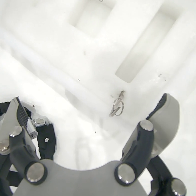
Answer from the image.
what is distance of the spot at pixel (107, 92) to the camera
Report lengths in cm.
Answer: 16.4 centimeters
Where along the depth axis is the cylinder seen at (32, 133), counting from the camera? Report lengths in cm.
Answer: 18.7 centimeters
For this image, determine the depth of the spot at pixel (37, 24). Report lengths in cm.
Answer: 17.2 centimeters
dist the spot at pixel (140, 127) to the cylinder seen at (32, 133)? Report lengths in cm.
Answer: 17.4 centimeters
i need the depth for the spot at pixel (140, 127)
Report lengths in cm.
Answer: 8.3 centimeters
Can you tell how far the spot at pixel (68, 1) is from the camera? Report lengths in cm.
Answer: 15.7 centimeters
